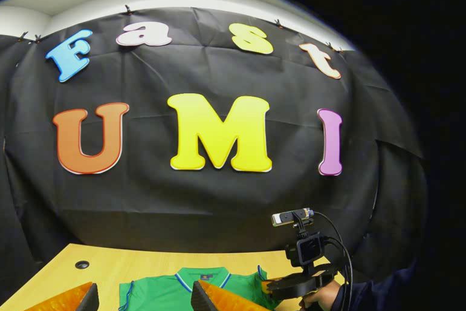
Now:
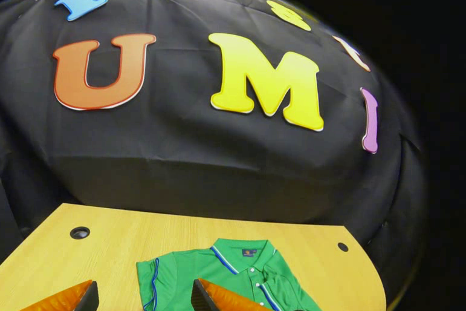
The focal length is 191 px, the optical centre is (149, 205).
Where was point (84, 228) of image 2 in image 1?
[85, 261]
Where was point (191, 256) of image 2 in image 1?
[160, 280]
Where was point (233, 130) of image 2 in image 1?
[189, 185]
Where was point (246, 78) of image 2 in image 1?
[198, 137]
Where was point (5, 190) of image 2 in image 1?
[23, 231]
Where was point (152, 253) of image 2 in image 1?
[131, 278]
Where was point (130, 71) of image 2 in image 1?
[112, 141]
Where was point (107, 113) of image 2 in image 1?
[97, 176]
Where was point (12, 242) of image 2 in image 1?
[29, 271]
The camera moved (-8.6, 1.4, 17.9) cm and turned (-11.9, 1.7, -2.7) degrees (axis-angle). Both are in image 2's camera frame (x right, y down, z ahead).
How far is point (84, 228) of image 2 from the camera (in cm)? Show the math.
In image 1: (85, 261)
Lens distortion: too large to triangulate
Estimated depth ≈ 46.6 cm
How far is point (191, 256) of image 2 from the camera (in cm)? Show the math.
In image 1: (160, 280)
Lens distortion: too large to triangulate
Estimated depth ≈ 39.0 cm
